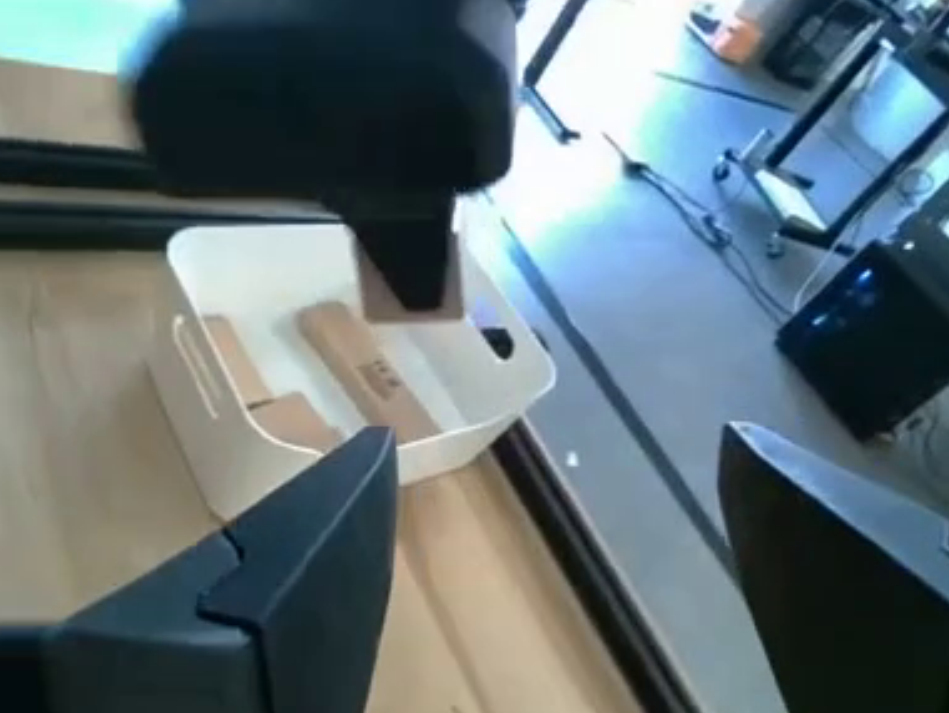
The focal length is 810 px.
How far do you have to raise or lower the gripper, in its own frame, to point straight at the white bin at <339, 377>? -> down by 15.4 centimetres
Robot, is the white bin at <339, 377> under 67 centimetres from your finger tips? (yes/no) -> yes
